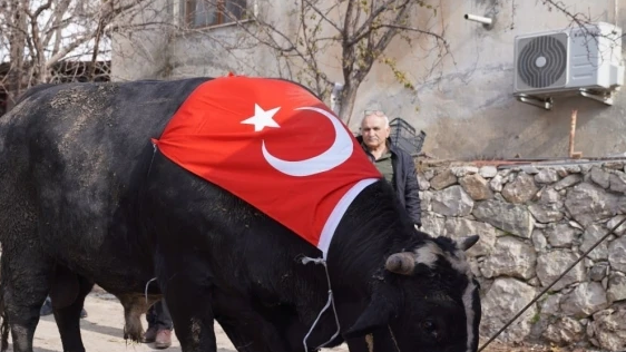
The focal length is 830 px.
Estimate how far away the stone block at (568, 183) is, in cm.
710.5
